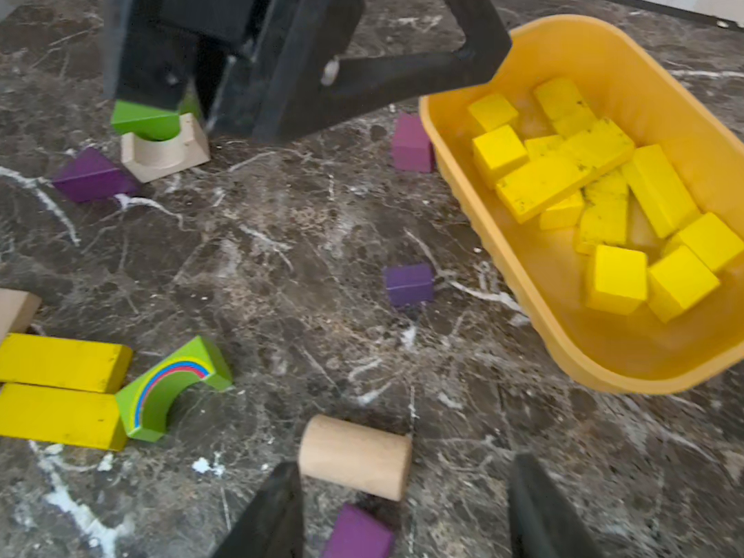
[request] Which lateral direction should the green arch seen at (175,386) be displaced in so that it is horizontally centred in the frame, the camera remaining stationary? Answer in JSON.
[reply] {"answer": "right"}
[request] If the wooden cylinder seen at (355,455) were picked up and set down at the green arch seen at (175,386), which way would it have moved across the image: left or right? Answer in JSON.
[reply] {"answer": "left"}
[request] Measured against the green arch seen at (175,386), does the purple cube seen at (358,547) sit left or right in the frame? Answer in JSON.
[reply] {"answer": "right"}
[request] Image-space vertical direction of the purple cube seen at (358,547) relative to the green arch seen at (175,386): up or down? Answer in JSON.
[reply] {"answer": "down"}
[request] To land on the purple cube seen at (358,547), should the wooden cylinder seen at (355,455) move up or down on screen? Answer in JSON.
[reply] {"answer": "down"}
